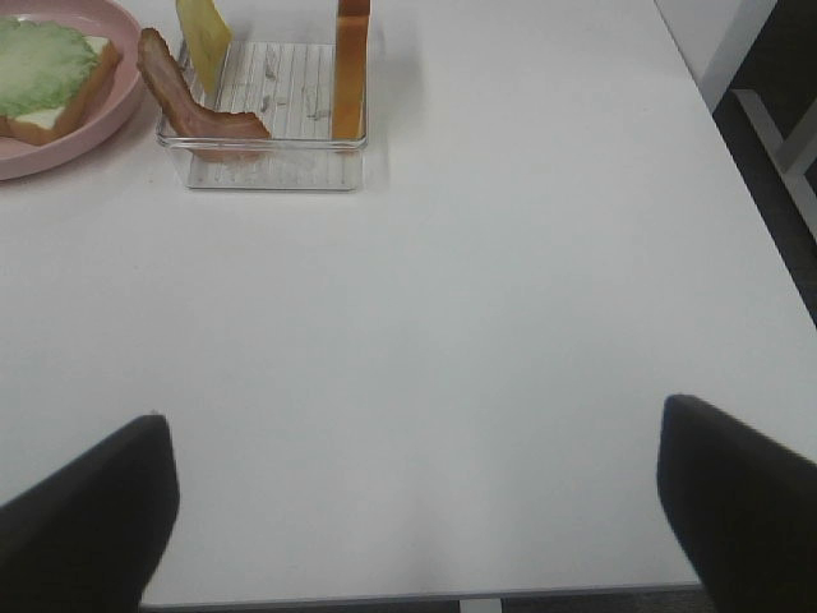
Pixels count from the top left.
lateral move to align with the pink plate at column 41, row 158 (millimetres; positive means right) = -233
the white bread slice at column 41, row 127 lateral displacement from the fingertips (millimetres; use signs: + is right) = -239
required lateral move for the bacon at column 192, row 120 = left
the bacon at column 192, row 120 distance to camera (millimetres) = 431
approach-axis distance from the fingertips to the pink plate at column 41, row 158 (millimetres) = 326
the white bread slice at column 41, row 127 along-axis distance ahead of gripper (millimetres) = 345
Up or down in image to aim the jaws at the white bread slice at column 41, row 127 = up
